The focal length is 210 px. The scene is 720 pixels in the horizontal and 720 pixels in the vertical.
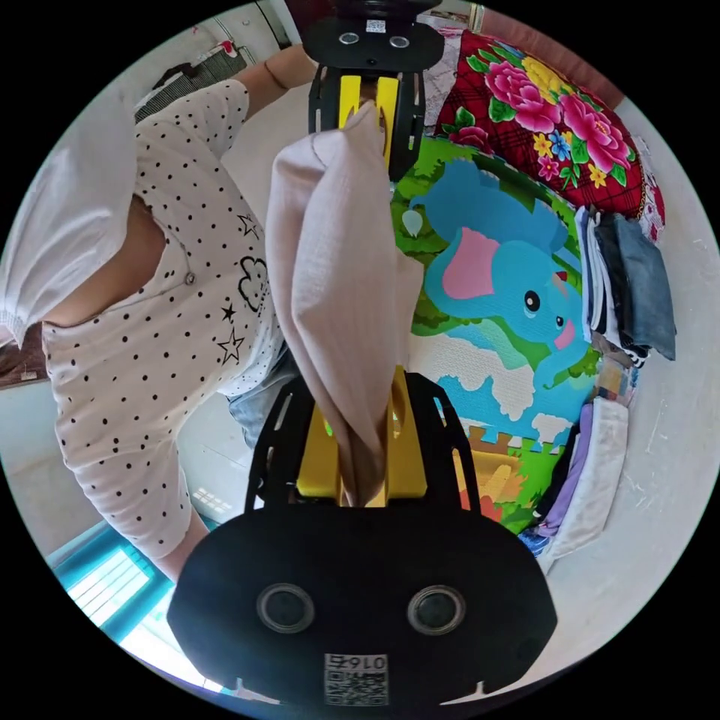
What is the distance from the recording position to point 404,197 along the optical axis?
15.29 inches

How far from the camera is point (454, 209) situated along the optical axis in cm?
37.9

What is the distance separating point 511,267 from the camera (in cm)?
38.3

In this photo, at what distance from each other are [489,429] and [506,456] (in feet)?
0.332

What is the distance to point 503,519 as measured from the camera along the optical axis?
1.417 feet

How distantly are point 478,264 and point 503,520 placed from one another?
691 millimetres

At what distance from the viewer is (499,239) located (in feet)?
1.240

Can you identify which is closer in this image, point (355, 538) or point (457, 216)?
point (355, 538)

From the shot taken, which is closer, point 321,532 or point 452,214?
point 321,532

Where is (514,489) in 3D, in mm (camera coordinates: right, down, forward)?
(409, 331, 425)

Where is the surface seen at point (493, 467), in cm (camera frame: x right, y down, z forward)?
(31.9, 24.7, 42.5)

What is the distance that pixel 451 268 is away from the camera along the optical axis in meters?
0.397

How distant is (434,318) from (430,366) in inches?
3.87

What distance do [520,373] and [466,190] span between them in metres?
0.457

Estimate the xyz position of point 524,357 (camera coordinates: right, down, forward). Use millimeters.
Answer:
(369, -22, 401)

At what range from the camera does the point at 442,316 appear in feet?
1.338

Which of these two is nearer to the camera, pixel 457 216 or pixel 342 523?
pixel 342 523

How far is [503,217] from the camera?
1.207 feet

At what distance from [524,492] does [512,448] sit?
0.566 feet

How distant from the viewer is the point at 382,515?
0.158ft

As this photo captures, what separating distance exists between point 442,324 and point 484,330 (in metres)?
0.097
